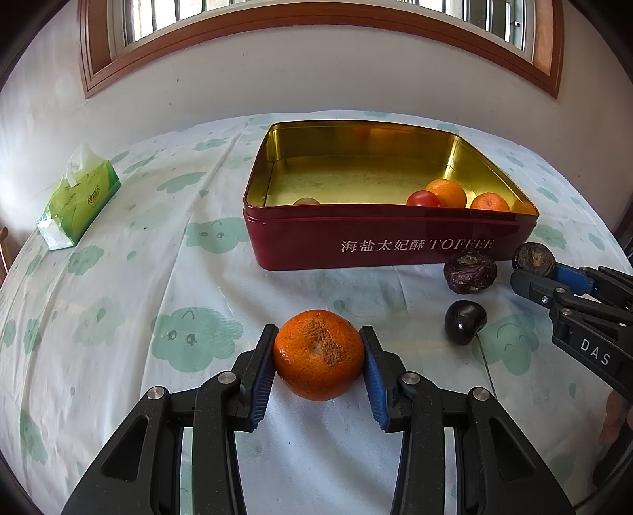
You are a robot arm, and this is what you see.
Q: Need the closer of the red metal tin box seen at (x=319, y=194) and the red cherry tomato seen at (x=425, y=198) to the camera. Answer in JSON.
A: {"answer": "red cherry tomato"}
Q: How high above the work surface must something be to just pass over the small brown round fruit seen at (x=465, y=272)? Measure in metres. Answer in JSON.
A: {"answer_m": 0.027}
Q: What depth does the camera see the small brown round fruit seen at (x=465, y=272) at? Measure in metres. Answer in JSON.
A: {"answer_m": 0.135}
